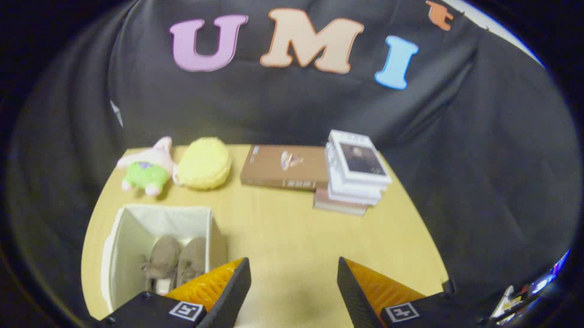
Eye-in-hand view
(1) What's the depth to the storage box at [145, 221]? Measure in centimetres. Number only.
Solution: 31.3
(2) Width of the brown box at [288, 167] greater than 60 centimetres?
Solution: no
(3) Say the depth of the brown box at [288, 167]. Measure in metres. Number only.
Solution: 0.587
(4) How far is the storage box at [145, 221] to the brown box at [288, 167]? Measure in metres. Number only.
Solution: 0.430
